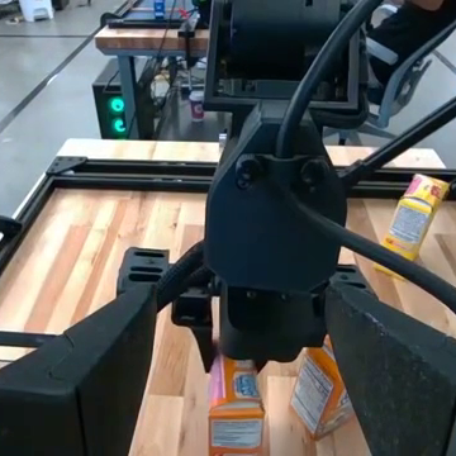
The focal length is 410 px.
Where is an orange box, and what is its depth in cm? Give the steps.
Pixel: (236, 403)
Edge pixels: (210, 405), (262, 405)
Span in pixels = 262 - 210 = 52 px
Real span ≈ 3.7 cm
Distance from the camera = focal length * real span / span in pixels = 410 * 3.7 / 52 = 29.2 cm
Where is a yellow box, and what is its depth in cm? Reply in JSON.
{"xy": [424, 195], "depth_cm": 49.2}
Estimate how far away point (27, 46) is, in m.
4.553
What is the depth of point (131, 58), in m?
1.696
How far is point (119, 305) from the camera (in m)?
0.089
